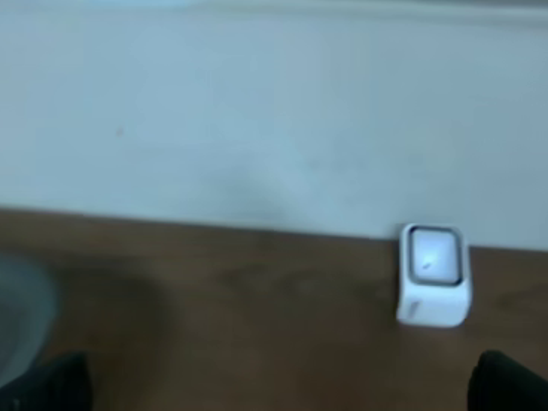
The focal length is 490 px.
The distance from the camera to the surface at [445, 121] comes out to 60.8 centimeters.
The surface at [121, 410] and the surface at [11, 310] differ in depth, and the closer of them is the surface at [11, 310].
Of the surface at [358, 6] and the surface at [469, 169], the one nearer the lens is the surface at [358, 6].
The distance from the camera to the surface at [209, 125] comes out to 65.7 centimeters.
